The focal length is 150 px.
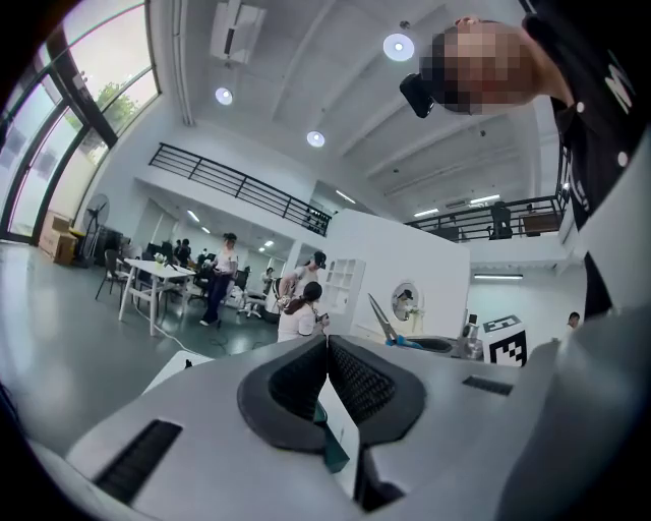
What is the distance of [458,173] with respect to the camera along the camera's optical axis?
4.25 metres

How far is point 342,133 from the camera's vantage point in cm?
451.2

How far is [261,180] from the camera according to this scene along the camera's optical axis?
423.9 centimetres

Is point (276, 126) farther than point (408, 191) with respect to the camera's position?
No

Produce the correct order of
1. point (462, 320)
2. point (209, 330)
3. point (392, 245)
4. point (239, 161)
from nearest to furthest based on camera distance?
point (462, 320), point (209, 330), point (392, 245), point (239, 161)

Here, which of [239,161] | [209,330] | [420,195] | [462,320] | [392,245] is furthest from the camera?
[420,195]

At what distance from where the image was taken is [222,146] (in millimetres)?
3575

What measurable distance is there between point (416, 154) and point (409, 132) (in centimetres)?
87.2

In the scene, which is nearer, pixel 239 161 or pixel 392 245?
pixel 392 245

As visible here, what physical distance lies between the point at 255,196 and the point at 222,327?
362.6 centimetres

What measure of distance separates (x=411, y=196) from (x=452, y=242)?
18.411 ft

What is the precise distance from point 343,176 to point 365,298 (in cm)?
495.3

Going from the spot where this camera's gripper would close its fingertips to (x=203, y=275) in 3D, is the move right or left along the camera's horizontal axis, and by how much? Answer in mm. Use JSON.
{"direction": "left", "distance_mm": 2833}

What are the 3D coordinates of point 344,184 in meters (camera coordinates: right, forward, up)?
(0.697, 5.689, 2.976)

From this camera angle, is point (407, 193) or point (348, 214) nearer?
point (348, 214)

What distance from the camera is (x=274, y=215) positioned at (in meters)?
4.25

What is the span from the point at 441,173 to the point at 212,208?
7.70 meters

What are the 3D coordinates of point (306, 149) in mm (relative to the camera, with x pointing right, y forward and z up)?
(-729, 4885, 4058)

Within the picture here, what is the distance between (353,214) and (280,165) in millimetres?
2979

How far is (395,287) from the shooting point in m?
2.39

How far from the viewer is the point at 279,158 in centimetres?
449.4

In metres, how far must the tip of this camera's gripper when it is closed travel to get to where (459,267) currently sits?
2.33

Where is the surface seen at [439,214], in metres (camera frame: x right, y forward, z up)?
(5.300, 6.099, 2.147)

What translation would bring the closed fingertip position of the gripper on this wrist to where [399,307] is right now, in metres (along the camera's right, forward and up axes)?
(1.092, 2.040, -0.674)

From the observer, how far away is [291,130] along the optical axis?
4514mm

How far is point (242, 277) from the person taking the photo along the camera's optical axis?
346.4cm

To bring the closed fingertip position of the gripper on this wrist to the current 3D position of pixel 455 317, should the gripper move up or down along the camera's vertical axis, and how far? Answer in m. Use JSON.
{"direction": "down", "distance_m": 0.671}
